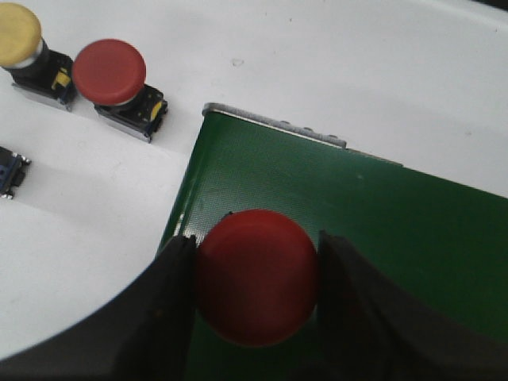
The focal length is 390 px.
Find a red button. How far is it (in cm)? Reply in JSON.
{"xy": [255, 278], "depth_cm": 11.5}
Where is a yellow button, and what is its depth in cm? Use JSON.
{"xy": [17, 33], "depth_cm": 20.7}
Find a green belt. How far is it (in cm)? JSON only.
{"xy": [381, 230], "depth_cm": 20.3}
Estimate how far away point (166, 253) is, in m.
0.11
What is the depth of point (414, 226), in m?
0.20
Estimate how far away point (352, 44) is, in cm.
30.5
